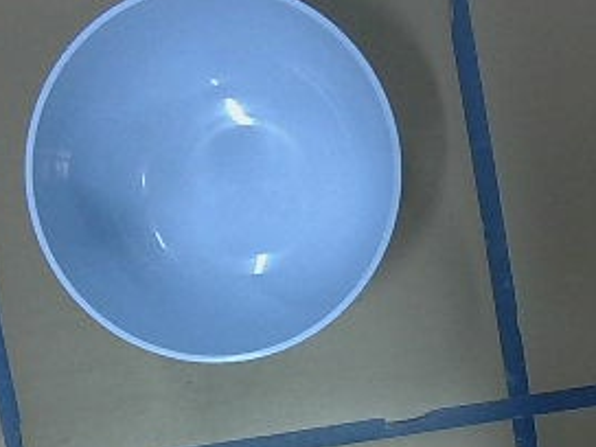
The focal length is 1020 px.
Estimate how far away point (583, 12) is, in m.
0.456
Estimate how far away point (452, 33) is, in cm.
46.0
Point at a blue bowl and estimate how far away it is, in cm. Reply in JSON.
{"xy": [211, 152], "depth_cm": 45.7}
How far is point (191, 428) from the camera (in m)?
0.484
